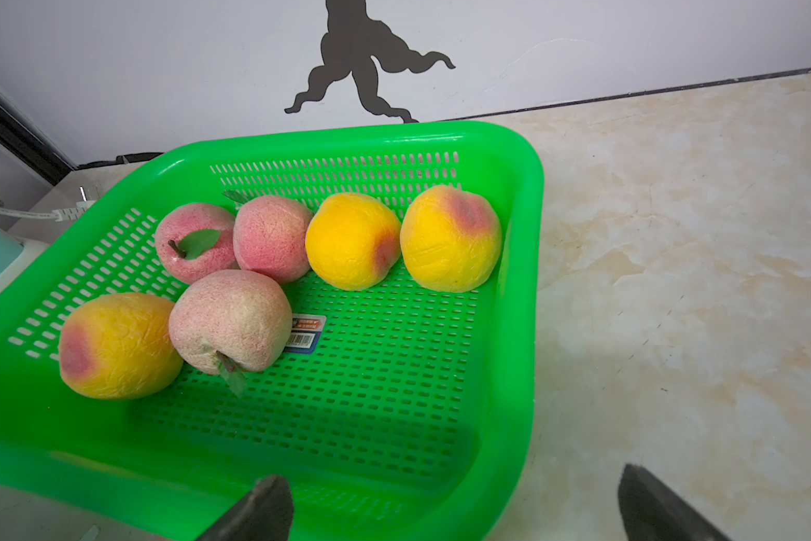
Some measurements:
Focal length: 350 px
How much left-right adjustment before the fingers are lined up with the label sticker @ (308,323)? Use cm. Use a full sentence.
The lateral move that lines the hand up with the label sticker @ (308,323) is 13.0 centimetres left.
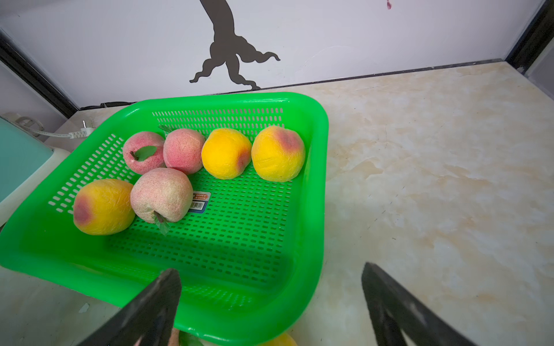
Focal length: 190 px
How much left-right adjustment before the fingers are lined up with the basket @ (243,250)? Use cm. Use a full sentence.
The lateral move that lines the hand up with the basket @ (243,250) is 3.7 centimetres left.
